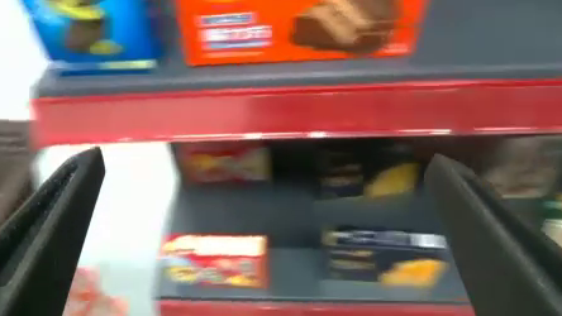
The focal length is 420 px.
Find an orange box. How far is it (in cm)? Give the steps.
Location: (298, 8)
Endpoints: (177, 11), (423, 11)
Apparent size = 423 - 177 = 246 px
True size: about 17.5 cm
Depth = focal length * true size / apparent size = 420 * 17.5 / 246 = 29.9 cm
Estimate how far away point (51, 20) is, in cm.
31.1
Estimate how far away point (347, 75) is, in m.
0.317
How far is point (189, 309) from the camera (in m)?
0.772
